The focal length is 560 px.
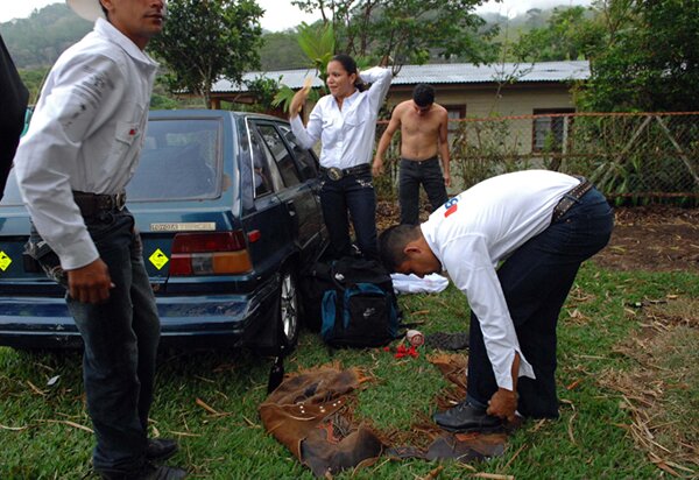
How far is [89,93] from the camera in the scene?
1783 millimetres

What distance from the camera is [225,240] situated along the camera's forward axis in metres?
2.96

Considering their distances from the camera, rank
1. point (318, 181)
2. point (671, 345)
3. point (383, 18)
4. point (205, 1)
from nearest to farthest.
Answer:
point (671, 345), point (318, 181), point (205, 1), point (383, 18)

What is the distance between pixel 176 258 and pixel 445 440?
5.40 ft

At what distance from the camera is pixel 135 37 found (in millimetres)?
2047

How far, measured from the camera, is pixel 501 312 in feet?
7.55

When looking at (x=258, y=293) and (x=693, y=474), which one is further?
(x=258, y=293)

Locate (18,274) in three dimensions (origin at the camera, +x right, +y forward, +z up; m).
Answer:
(-1.80, 3.05, -0.19)

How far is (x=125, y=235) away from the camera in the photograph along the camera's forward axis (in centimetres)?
210

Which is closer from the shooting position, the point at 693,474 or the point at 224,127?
the point at 693,474

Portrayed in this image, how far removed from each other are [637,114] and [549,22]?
2729 cm

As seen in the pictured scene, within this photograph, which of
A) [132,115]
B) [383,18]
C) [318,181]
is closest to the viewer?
[132,115]

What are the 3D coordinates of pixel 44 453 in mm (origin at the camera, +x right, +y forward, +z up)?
(-1434, 2646, -1006)

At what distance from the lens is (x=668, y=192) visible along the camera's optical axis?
8609 millimetres

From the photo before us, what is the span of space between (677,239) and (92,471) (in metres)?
6.91

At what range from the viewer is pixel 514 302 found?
2566mm

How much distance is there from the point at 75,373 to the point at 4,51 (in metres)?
2.45

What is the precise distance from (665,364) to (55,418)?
3.54 metres

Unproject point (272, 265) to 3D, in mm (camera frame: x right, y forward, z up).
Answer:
(-461, 3344, -149)

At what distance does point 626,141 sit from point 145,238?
7.84 m

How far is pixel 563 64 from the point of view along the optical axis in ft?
57.4

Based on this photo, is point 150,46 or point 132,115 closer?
point 132,115

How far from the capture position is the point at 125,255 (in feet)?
6.84
